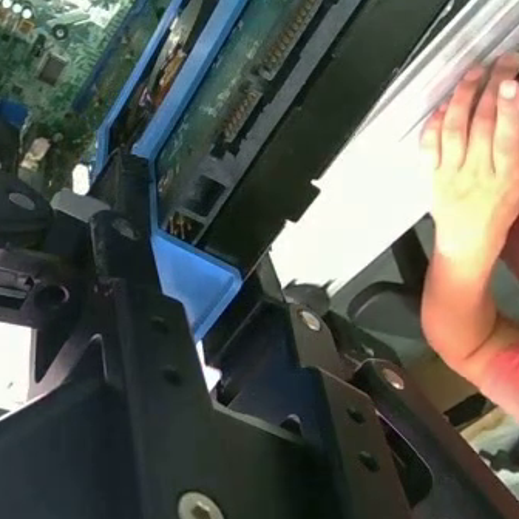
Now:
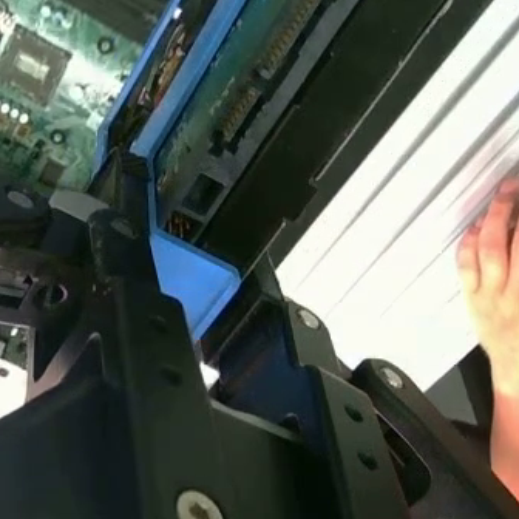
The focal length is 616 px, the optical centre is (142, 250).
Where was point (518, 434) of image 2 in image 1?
[452, 288]
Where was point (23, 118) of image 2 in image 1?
[26, 13]
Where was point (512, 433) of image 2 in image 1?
[446, 287]
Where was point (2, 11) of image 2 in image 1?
out of view
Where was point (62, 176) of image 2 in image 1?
[63, 72]
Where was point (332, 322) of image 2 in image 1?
hidden
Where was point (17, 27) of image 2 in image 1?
out of view
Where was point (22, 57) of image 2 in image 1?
out of view
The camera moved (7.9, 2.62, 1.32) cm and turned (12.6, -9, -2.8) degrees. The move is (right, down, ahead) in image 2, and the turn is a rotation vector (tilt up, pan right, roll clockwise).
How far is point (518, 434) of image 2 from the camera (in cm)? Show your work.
Same point in image 1: (452, 288)
Lens distortion: too large to triangulate
Depth by eye ~ 55.8 cm
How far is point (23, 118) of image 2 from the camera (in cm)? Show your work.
Same point in image 1: (26, 13)
Lens distortion: small
Corrected for the turn = (26, 13) rotated by (-12.6, 9, 2.8) degrees = (136, 158)
Disparity in x = 136 - 23 = 113 px
Pixels from centre = 136 - 142 = -6 px
Depth = (focal length * move right - pixels from centre * move ahead) / disparity = (616 * 7.9 - (-6) * 1.32) / 113 = (4866.4 - (-7.92)) / 113 = 4874.32 / 113 = 43.1 cm
